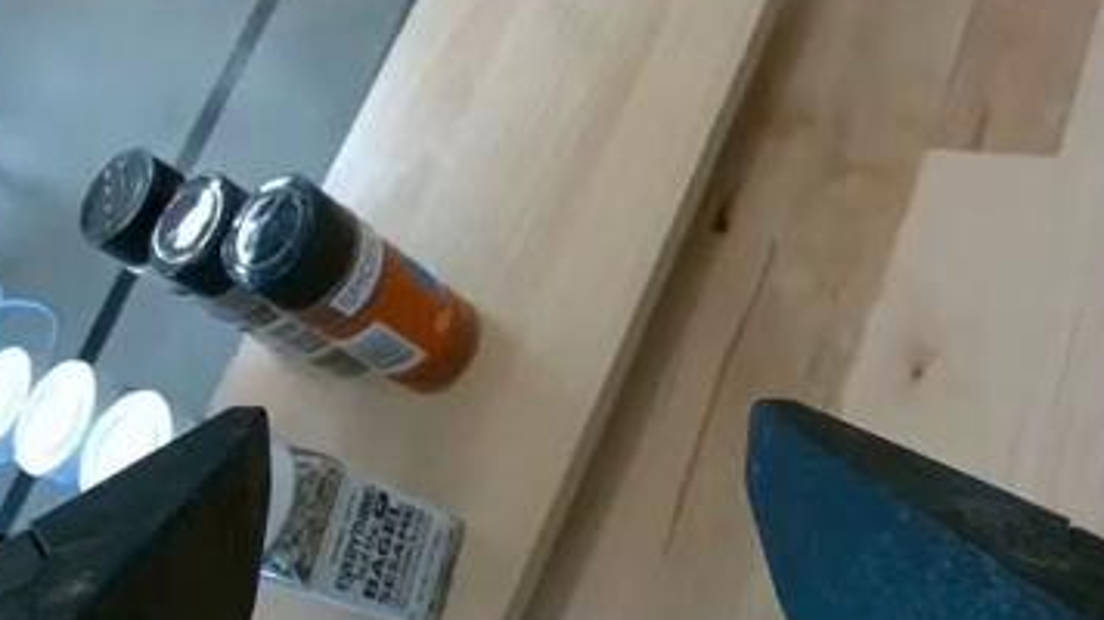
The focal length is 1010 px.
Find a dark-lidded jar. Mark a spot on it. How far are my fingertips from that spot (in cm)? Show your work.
Where the fingertips would meet: at (500, 452), depth ≈ 11.0 cm
Dark-lidded jar: at (308, 255), depth ≈ 34.0 cm
Forward = object depth − fingertip depth = 34.0 − 11.0 = 23.0 cm
Right of the fingertips ≈ -4.3 cm
Down from the fingertips ≈ -2.6 cm
Total distance = √(forward² + right² + down²) = √(23.0² + (-4.3)² + (-2.6)²) = 23.5 cm
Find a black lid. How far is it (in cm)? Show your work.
Pixel: (134, 187)
Opposite edges: (105, 251), (149, 152)
Size in pixels = √((149 − 105)² + (251 − 152)²) = 108 px
Real size ≈ 4.3 cm
Depth = focal length × real size / size in pixels = 1010 × 4.3 / 108 = 40.2 cm
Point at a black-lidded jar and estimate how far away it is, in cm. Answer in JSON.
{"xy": [196, 218], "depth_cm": 37.3}
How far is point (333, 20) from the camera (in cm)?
206.7
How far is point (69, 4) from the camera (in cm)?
289.0
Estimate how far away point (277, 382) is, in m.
0.465
